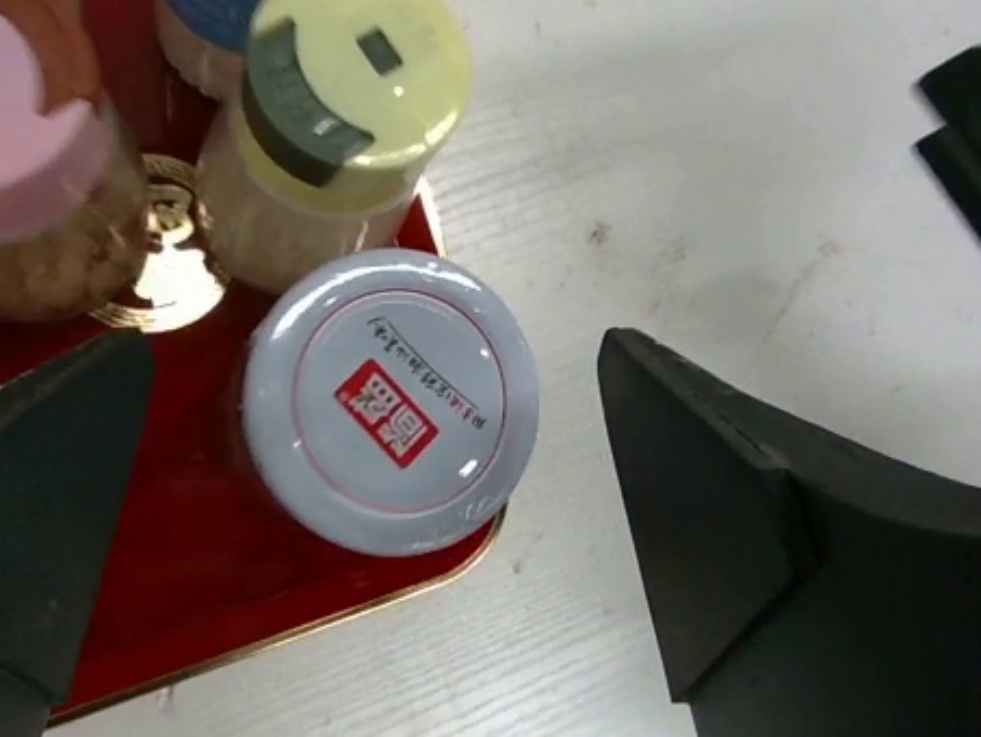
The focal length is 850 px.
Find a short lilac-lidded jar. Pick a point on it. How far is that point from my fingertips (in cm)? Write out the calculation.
Where the fingertips would meet: pixel (370, 349), depth ≈ 14.9 cm
Short lilac-lidded jar: pixel (393, 378), depth ≈ 17.2 cm
Ahead = object depth - fingertip depth = 17.2 - 14.9 = 2.3 cm
Right of the fingertips ≈ 0.4 cm
Down from the fingertips ≈ 0.8 cm
Total distance = sqrt(ahead^2 + right^2 + down^2) = sqrt(2.3^2 + 0.4^2 + 0.8^2) = 2.5 cm
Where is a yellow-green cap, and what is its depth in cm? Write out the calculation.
Pixel: (358, 59)
Opposite edges: (248, 69), (464, 104)
Apparent span = sqrt((464 - 248)^2 + (104 - 69)^2) = 219 px
Real span ≈ 4.4 cm
Depth = focal length * real span / apparent span = 850 * 4.4 / 219 = 17.1 cm
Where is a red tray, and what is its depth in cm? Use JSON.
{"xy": [213, 579], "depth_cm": 24.4}
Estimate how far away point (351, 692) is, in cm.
24.8
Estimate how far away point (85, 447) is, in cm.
12.2
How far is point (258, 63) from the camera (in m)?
0.167
